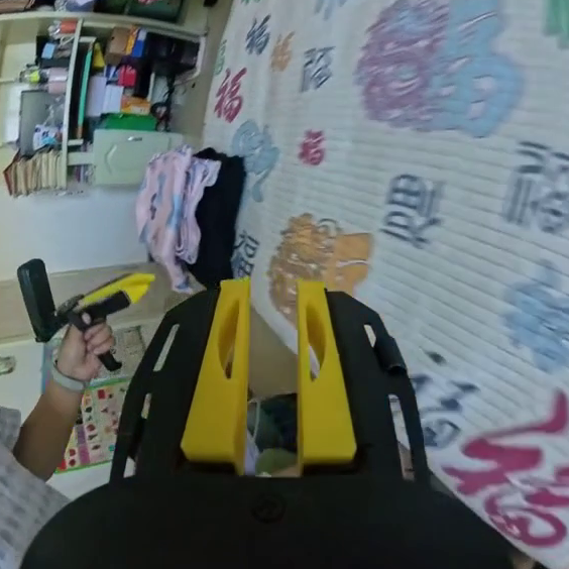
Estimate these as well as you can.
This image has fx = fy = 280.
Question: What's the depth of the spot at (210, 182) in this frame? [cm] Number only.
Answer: 46.7

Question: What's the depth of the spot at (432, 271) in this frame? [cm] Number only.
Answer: 24.4

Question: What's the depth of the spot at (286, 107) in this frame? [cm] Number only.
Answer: 36.9

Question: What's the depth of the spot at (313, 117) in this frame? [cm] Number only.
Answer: 33.3

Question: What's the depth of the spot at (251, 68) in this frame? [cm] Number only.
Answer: 41.9

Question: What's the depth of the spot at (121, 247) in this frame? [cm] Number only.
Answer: 221.5

